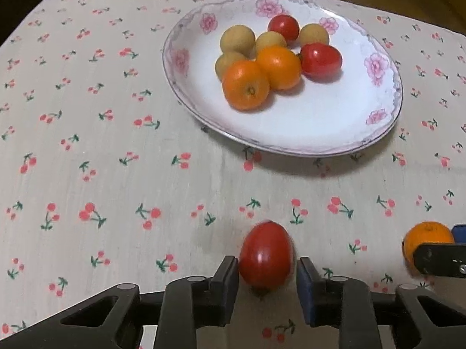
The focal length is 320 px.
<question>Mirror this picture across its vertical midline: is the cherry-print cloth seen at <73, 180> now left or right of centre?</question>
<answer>right</answer>
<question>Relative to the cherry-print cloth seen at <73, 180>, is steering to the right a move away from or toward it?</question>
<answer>away from</answer>
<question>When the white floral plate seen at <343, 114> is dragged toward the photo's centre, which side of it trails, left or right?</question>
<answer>right</answer>
